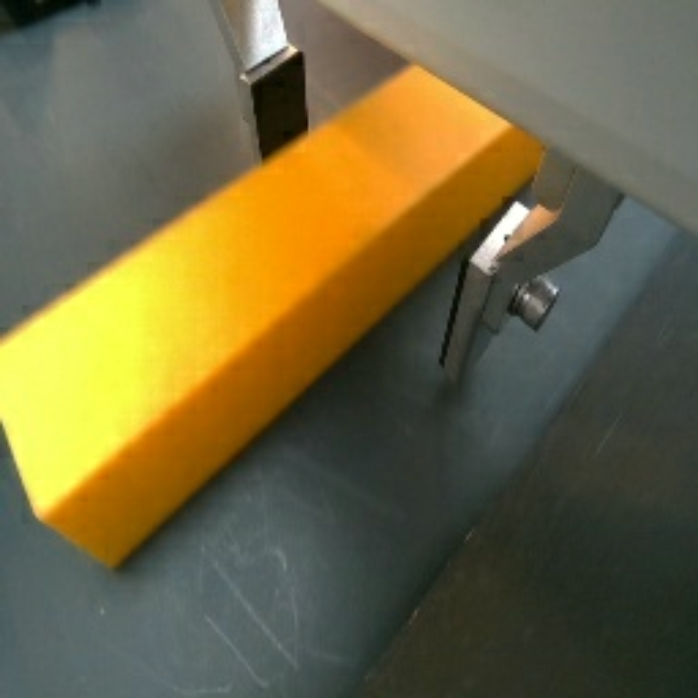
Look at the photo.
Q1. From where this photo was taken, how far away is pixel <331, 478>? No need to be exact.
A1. 13cm

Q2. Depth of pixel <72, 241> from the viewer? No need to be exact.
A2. 16cm

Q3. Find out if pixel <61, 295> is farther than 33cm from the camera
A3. no

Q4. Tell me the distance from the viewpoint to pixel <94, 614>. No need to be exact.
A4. 11cm

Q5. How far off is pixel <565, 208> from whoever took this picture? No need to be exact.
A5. 8cm

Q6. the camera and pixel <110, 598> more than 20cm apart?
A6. no

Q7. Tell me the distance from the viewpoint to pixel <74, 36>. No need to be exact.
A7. 21cm

